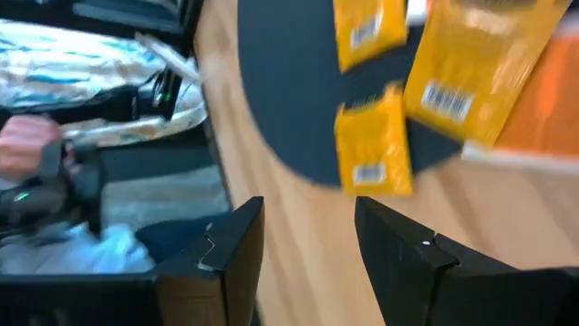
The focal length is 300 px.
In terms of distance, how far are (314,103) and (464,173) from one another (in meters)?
0.148

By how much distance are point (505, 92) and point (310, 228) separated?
0.674 feet

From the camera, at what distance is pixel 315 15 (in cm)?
27.1

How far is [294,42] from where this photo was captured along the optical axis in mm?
300

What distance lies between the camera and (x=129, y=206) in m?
2.121

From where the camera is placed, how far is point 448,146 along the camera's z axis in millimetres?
176

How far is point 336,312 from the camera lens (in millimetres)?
274

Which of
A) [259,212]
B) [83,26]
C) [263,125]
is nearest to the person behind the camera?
[259,212]

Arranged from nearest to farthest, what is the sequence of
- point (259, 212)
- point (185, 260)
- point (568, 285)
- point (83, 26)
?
point (568, 285)
point (185, 260)
point (259, 212)
point (83, 26)

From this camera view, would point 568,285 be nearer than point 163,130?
Yes

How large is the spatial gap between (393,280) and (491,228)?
0.117 metres

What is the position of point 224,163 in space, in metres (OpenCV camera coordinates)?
(-0.106, 0.000, 0.485)

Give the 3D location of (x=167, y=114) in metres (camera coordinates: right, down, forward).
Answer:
(-0.326, -0.129, 0.785)

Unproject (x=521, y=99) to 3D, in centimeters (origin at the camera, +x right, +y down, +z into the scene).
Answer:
(11.0, -3.0, 14.0)

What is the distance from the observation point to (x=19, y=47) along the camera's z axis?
222.7 centimetres

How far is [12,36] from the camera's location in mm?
2240

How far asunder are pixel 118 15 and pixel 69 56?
2448 millimetres

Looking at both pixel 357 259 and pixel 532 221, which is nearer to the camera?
pixel 532 221

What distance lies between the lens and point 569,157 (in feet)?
0.429

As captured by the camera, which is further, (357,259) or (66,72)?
(66,72)

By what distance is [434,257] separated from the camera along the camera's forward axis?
65 millimetres

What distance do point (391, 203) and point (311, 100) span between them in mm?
124

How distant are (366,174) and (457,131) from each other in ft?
0.249
